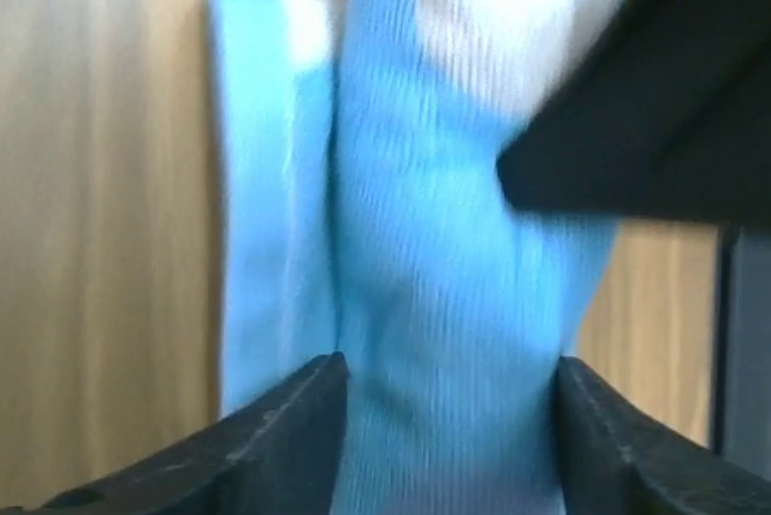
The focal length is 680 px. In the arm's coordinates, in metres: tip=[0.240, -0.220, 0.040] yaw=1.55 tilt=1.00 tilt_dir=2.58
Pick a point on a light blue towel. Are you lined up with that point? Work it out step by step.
Light blue towel: pixel (463, 293)
Going straight down, the gripper lands at: (448, 368)
Gap right in the image: about -0.007 m (measured parallel to the ground, though from here the point appears right of the landing spot)
Gap up in the image: about 0.018 m
Image right, in the arm's axes = (cos(yaw), sin(yaw)) = (cos(1.55), sin(1.55)) = (0.021, 1.000)
Image up, in the arm's axes = (-sin(yaw), cos(yaw)) = (-1.000, 0.021)
Move = gap right * image right + gap up * image up = -0.007 * (0.021, 1.000) + 0.018 * (-1.000, 0.021) = (-0.018, -0.007) m
New position = tip + move = (0.240, -0.220) + (-0.018, -0.007) = (0.222, -0.227) m
Distance to move = sqrt((-0.018)^2 + (-0.007)^2) = 0.019 m
Lined up (within 0.02 m)? 0.019 < 0.02, so yes
